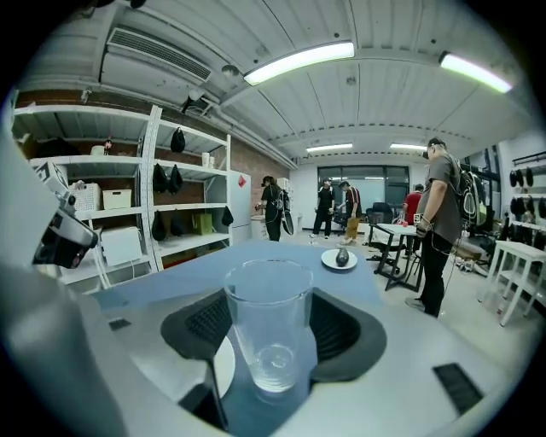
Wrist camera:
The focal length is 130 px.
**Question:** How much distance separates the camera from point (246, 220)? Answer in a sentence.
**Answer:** It's about 2.10 m away.

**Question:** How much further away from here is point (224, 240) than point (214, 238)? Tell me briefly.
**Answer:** Approximately 0.28 m.

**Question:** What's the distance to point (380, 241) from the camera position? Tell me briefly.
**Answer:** 1.49 m or so.

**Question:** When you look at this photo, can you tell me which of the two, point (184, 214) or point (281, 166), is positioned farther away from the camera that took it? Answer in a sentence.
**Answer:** I'd go with point (281, 166).

